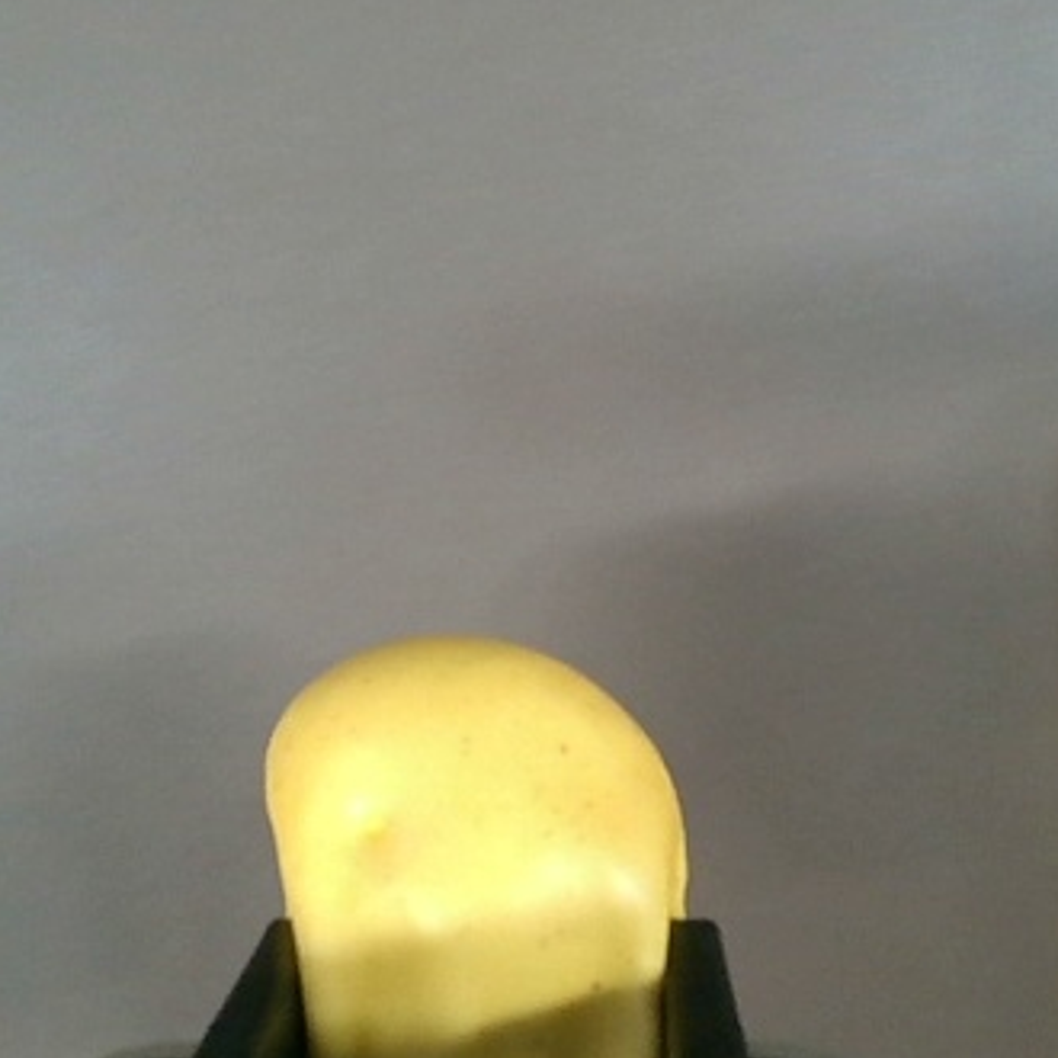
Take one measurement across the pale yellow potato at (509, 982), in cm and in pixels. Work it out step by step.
Real span ≈ 4.1 cm
Opposite edges: (306, 982), (658, 982)
Apparent span = 658 - 306 = 352 px
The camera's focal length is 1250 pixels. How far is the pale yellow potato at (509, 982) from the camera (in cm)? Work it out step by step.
Distance = focal length × real span / apparent span = 1250 × 4.1 / 352 = 14.6 cm
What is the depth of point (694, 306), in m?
0.272
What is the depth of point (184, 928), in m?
0.285
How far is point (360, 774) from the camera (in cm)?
14.6
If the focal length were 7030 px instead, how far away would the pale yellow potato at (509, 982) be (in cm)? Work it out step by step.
Distance = focal length × real span / apparent span = 7030 × 4.1 / 352 = 81.9 cm
